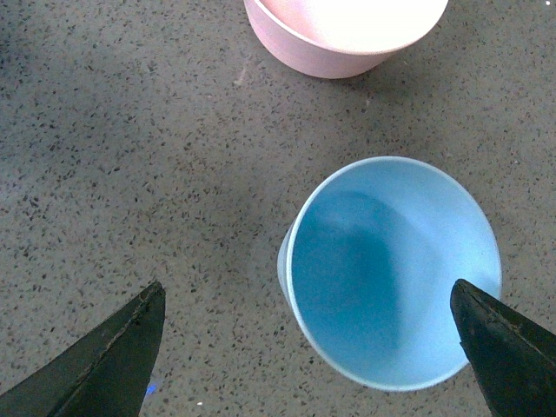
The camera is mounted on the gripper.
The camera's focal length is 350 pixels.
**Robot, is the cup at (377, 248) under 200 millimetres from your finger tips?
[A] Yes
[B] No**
A

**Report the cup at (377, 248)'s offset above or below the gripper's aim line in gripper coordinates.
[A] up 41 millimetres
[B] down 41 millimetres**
B

